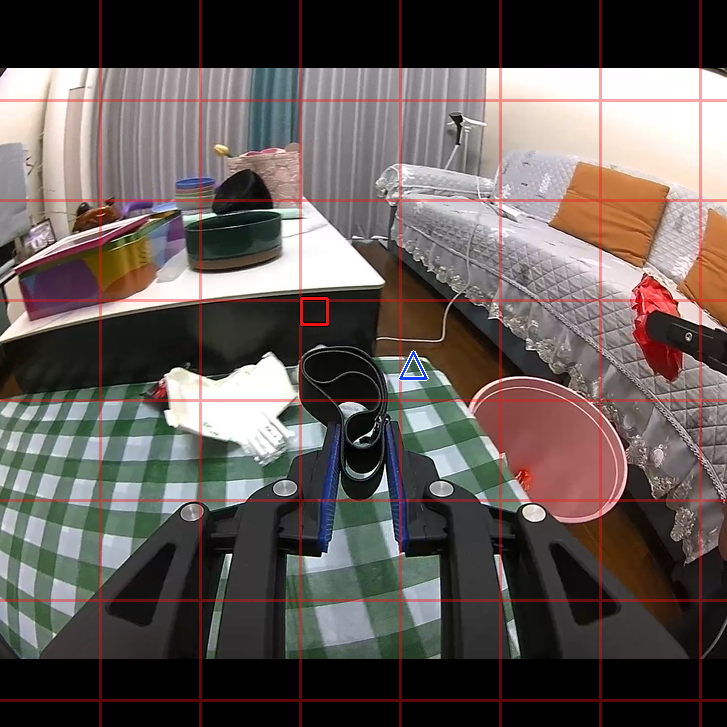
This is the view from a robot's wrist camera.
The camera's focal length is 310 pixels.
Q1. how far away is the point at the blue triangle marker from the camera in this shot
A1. 375 mm

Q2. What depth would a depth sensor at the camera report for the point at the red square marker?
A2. 324 mm

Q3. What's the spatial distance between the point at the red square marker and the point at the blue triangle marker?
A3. 138 mm

